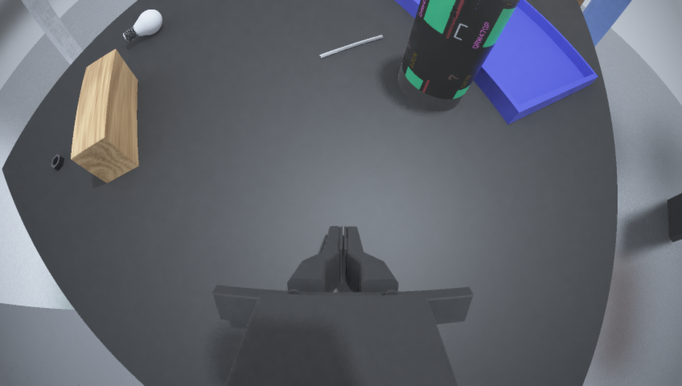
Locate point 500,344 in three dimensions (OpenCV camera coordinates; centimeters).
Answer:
(10.0, 9.5, 13.7)

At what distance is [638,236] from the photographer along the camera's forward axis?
1.132 m

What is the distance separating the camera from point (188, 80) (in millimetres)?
194

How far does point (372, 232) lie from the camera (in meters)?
0.159

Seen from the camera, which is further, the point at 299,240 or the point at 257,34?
the point at 257,34

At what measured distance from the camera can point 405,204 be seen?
166 millimetres

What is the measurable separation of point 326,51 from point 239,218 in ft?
0.485

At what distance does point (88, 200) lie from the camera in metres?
0.155

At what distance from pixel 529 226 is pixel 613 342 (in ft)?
6.034

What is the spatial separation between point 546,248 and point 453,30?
15.8 cm

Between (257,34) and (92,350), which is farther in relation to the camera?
(92,350)

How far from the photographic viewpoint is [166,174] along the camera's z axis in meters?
0.165

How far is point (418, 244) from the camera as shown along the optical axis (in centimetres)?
15.8

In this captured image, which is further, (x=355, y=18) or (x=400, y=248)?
(x=355, y=18)

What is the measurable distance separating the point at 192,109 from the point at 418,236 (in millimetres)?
182

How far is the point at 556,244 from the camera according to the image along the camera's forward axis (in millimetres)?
161

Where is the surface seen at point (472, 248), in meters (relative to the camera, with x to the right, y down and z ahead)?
(0.081, 0.034, 0.158)
